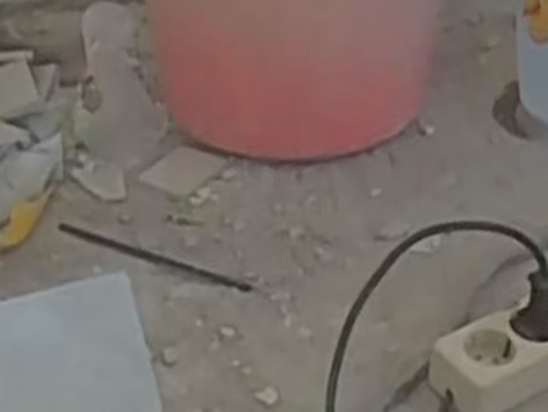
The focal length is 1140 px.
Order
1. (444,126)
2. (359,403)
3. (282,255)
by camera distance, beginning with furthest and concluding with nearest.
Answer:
1. (444,126)
2. (282,255)
3. (359,403)

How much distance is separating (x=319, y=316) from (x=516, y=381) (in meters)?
0.167

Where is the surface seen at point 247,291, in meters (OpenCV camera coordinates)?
(-0.021, 0.069, 0.925)

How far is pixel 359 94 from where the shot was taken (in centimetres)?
120.6

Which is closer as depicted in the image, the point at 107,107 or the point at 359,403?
the point at 359,403

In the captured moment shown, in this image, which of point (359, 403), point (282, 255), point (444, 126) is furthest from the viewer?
point (444, 126)

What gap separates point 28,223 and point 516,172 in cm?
43.8

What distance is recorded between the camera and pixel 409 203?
3.295 ft

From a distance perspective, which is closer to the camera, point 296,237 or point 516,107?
point 296,237

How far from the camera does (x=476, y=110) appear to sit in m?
1.124

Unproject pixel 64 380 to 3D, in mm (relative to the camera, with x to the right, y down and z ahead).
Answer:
(-126, 105, 698)

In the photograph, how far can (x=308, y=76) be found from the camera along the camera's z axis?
1144 mm

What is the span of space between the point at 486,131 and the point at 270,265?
28.8cm

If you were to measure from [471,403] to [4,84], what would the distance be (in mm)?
569

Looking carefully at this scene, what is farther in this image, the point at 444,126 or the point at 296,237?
the point at 444,126

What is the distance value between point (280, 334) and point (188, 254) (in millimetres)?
135

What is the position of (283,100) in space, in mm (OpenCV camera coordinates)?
(10, -110, 1179)

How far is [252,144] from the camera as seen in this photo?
125.2 cm

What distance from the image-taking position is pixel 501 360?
0.821m

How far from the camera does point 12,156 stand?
105.9cm

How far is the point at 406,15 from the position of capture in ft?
3.594

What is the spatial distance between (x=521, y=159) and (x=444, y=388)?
1.042 feet

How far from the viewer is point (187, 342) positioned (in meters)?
0.888
